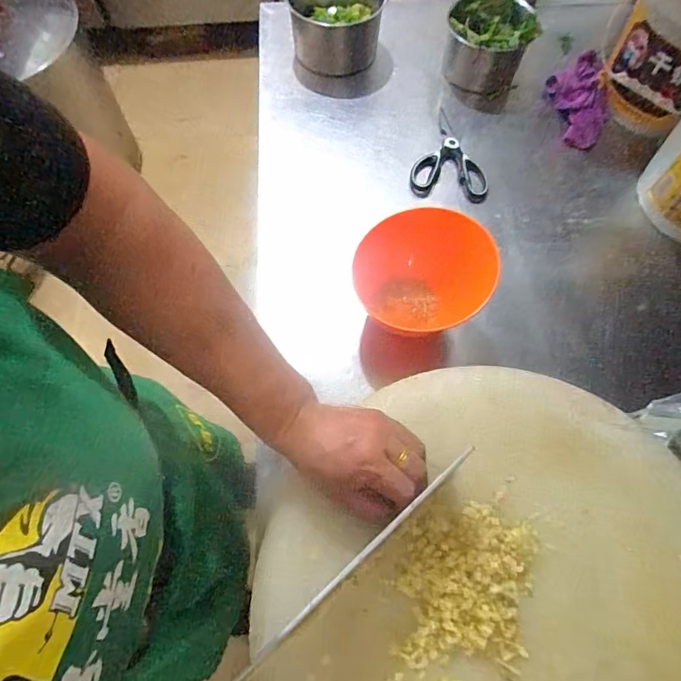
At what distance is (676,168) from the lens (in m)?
0.623

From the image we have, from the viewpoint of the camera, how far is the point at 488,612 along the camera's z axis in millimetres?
354

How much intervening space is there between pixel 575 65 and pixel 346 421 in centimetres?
78.7

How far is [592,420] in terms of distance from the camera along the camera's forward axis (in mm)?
430

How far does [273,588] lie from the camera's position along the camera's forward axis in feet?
1.209

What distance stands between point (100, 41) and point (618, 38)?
1977mm

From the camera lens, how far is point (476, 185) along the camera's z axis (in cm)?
71.5

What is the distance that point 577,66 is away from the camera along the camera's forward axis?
2.537 feet

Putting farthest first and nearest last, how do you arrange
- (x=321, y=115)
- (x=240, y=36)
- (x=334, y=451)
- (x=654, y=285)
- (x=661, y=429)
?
(x=240, y=36) > (x=321, y=115) > (x=654, y=285) > (x=661, y=429) > (x=334, y=451)

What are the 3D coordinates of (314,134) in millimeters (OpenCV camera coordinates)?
(-46, -366, 799)

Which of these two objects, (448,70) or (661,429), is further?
(448,70)

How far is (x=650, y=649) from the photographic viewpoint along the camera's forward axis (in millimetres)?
353

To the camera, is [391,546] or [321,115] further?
[321,115]

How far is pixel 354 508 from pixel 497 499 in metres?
0.128

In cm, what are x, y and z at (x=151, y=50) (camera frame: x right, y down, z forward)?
(-79.5, -121.8, 188.9)

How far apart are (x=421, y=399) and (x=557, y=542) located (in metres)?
0.165

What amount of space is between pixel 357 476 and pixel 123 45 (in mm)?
2224

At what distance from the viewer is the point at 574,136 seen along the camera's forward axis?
29.36 inches

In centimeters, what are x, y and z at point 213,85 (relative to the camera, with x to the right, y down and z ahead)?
(-53.8, -107.8, 190.4)

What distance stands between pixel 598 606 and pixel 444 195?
1.871 feet

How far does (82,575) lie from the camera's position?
222 mm

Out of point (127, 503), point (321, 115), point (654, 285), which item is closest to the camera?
point (127, 503)
